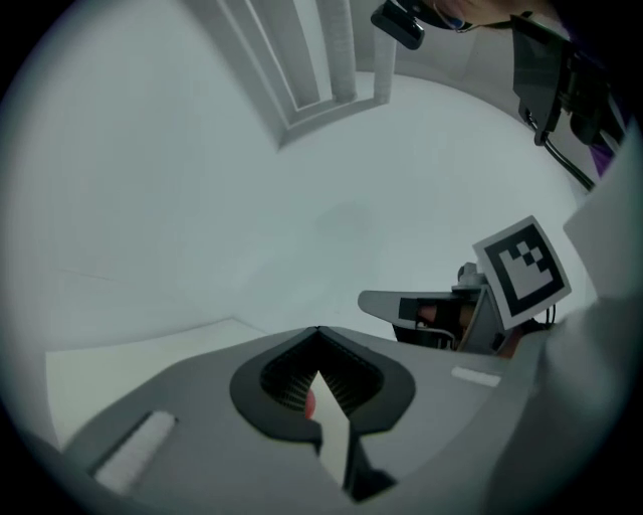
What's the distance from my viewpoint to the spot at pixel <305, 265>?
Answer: About 54 cm
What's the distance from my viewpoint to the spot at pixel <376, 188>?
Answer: About 54 cm
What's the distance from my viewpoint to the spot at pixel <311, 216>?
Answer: About 57 cm
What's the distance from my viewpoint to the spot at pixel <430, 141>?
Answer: About 52 cm
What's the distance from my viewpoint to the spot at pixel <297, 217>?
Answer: About 58 cm
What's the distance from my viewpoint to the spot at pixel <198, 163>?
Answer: About 32 cm
